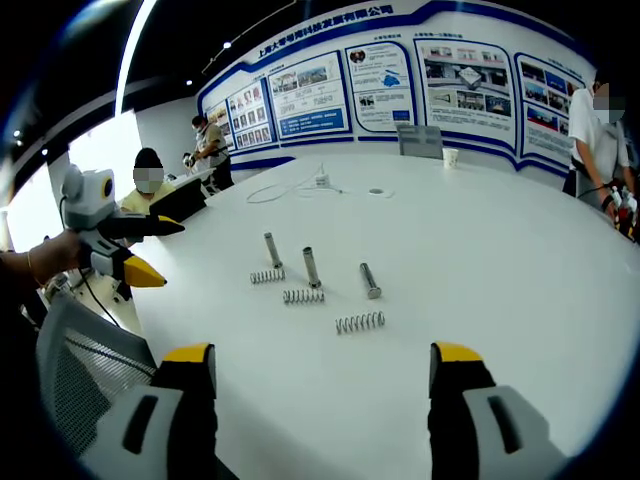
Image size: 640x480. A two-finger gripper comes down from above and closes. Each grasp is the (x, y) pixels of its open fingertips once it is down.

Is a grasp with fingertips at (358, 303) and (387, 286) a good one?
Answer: Yes

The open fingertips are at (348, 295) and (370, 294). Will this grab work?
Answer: No

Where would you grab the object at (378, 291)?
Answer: [[371, 286], [377, 306]]

